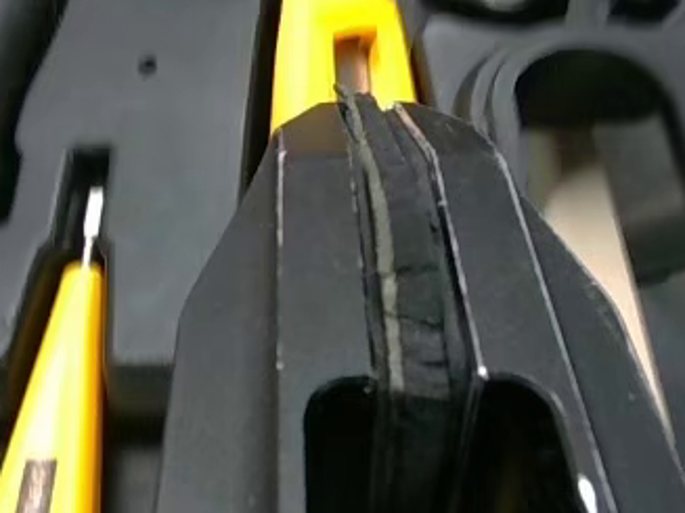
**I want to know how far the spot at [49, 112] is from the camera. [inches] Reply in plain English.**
The distance from the camera to the spot at [49, 112] is 5.6 in.

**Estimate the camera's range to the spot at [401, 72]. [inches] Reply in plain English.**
From the viewpoint of this photo, the spot at [401, 72] is 5.5 in away.

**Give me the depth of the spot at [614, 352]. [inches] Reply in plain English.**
The spot at [614, 352] appears at a camera distance of 2.4 in.

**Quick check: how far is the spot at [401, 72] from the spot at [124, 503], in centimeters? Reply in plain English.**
The real-world distance between the spot at [401, 72] and the spot at [124, 503] is approximately 8.1 cm.

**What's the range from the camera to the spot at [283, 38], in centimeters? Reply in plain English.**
The distance from the camera to the spot at [283, 38] is 14.3 cm.

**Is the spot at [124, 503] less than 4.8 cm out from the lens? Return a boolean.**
False

